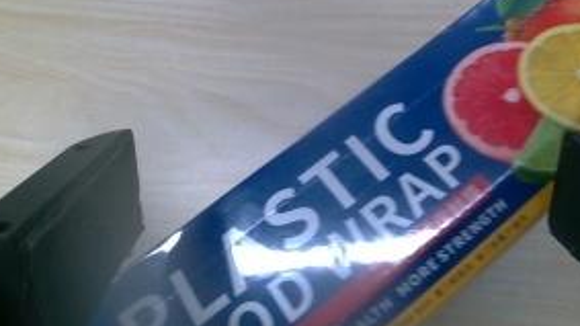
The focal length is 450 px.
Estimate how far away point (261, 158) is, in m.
0.166
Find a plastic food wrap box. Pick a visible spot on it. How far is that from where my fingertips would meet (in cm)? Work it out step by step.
Where the fingertips would meet: at (337, 144), depth ≈ 11.2 cm
Plastic food wrap box: at (302, 275), depth ≈ 9.8 cm
Ahead = object depth − fingertip depth = 9.8 − 11.2 = -1.4 cm
Right of the fingertips ≈ -0.9 cm
Down from the fingertips ≈ 2.8 cm
Distance = √(ahead² + right² + down²) = √((-1.4)² + (-0.9)² + 2.8²) = 3.3 cm
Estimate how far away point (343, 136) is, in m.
0.111
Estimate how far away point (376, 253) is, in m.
0.098
